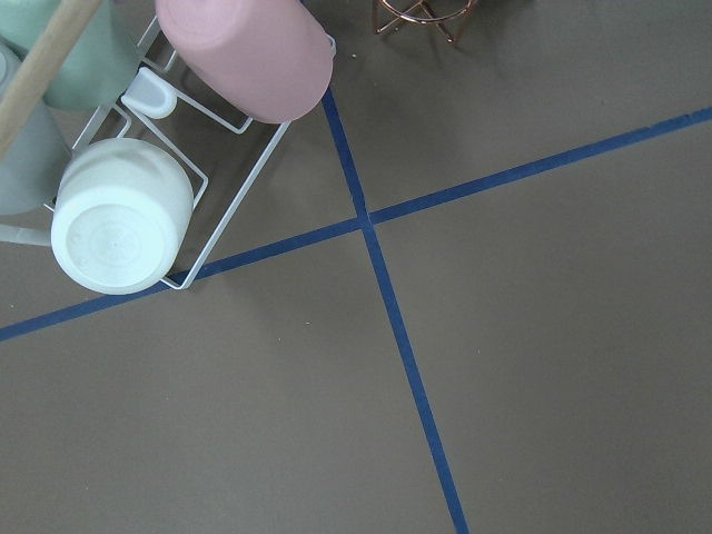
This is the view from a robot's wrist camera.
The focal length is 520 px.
The point at (x=424, y=493) and the point at (x=78, y=273): which one is nearer to the camera? point at (x=78, y=273)
Quick one: depth of the point at (x=581, y=340) (centimetres)? Just the number. 40.5
How far does the point at (x=278, y=338) lie from the point of view of this shot (centimetres)? Just the number. 40.8
How distant is the point at (x=272, y=373) from the point at (x=278, y=338) (centimetres)? Just the number. 2.8
